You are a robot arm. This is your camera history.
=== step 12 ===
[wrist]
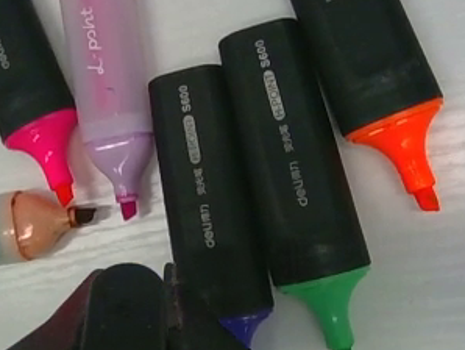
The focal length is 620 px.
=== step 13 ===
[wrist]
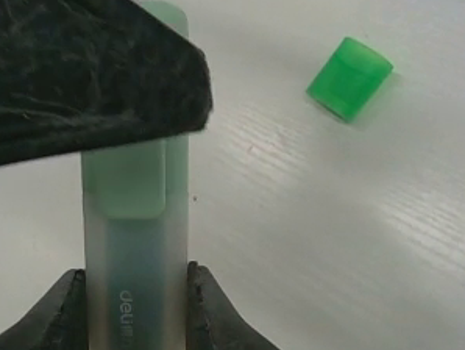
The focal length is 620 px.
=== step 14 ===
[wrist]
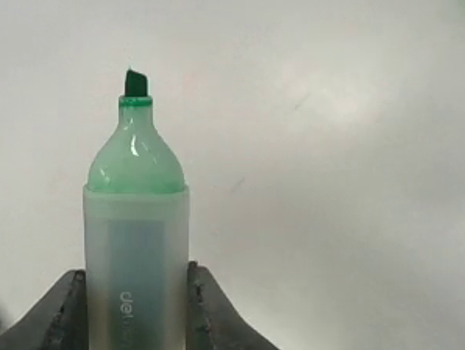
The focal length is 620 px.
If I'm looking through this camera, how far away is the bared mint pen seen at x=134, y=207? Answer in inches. 5.1 inches
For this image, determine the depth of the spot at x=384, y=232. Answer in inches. 9.9 inches
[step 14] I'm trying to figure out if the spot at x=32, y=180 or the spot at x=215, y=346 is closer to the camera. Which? the spot at x=215, y=346
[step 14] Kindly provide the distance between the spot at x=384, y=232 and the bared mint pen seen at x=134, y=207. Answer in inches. 5.7 inches
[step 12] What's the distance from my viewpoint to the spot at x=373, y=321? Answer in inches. 7.2 inches
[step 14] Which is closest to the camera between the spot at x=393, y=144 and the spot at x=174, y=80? the spot at x=393, y=144
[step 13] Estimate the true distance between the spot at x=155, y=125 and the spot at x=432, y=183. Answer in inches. 7.7 inches
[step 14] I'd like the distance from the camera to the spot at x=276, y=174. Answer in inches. 10.9 inches
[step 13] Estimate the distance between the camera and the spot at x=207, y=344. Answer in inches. 3.7 inches
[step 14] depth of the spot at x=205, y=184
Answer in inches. 11.5 inches
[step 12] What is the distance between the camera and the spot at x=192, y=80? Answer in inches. 7.2 inches
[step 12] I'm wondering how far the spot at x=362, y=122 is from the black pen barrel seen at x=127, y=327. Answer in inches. 3.8 inches
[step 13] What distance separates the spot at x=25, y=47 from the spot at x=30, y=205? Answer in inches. 11.3 inches
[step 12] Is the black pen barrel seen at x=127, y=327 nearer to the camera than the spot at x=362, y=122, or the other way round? the black pen barrel seen at x=127, y=327
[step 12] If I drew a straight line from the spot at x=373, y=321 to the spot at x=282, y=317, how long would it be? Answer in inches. 1.0 inches
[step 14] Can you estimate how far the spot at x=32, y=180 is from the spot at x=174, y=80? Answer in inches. 4.1 inches
